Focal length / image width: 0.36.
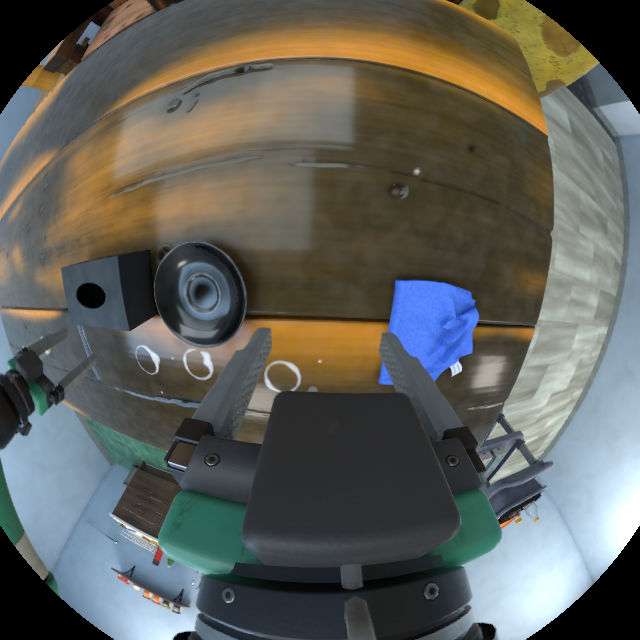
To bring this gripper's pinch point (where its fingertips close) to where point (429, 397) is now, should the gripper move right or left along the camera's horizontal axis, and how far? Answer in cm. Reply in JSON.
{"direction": "right", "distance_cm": 4.5}

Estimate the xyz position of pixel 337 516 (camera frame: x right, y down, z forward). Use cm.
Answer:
(0.2, 2.6, 2.2)

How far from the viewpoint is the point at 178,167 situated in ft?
0.899

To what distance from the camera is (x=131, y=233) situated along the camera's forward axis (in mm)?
310

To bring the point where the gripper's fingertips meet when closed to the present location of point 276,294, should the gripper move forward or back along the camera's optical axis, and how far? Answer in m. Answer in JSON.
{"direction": "forward", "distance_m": 0.186}

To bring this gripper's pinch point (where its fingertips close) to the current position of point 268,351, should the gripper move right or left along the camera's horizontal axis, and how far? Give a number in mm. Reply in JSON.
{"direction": "left", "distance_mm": 41}

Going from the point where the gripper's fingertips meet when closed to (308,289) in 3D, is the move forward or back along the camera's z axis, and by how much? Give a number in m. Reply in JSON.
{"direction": "forward", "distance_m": 0.183}

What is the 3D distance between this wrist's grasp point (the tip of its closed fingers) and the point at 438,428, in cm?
10.6

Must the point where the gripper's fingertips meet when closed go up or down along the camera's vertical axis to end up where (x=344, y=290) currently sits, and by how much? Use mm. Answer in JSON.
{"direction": "up", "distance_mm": 61}

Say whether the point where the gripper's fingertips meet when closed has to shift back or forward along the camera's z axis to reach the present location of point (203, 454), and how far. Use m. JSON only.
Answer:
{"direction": "back", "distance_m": 0.118}

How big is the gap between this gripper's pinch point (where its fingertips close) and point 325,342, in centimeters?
21.6

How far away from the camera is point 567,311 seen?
113.6 centimetres

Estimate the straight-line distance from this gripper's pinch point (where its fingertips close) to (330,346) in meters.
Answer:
0.220

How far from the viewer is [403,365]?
121 millimetres

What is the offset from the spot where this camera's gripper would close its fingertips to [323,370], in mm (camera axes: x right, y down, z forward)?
(2, 75, 234)

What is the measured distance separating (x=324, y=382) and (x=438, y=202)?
1.211 feet

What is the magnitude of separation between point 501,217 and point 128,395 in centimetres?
95.5

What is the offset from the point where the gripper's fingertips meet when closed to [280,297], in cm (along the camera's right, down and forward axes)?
(-6.7, -5.0, 18.8)

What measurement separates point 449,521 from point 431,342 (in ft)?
1.289

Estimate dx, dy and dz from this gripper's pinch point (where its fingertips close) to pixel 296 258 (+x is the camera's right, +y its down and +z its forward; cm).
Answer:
(-4.0, -10.7, 16.6)
